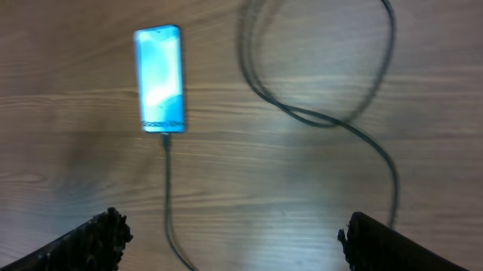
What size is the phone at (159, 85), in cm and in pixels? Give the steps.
Real size ≈ 15.6 cm
Endpoints: (156, 27), (163, 131)
Size in the image = √((163 − 156)² + (131 − 27)²) = 104 px
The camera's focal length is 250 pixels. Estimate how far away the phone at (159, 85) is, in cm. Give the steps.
Distance = focal length × real size ÷ size in the image = 250 × 15.6 ÷ 104 = 37.5 cm
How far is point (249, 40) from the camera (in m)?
0.329
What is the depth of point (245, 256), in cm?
37.0
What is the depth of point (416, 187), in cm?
28.8
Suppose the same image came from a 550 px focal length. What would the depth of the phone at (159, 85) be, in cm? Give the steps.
Distance = focal length × real size ÷ size in the image = 550 × 15.6 ÷ 104 = 82.5 cm
